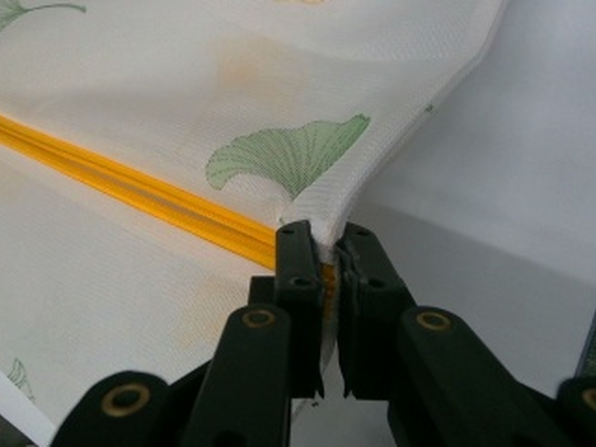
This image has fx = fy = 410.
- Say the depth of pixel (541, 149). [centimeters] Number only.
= 12.5
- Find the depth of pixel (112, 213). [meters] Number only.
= 0.148
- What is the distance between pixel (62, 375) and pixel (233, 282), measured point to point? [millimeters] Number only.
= 75
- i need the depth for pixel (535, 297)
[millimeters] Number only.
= 118
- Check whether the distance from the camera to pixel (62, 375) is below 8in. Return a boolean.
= true
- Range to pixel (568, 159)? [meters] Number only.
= 0.122
